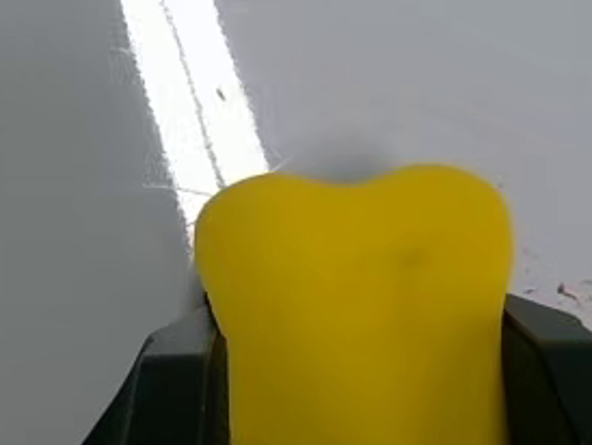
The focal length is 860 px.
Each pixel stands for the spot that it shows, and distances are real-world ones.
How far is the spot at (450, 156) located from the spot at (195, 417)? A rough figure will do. 64 mm
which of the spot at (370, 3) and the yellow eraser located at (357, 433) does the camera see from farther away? the spot at (370, 3)
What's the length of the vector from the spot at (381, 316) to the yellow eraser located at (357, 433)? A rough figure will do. 13 mm
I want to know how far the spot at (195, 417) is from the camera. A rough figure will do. 71 mm
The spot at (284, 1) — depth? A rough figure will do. 125 mm
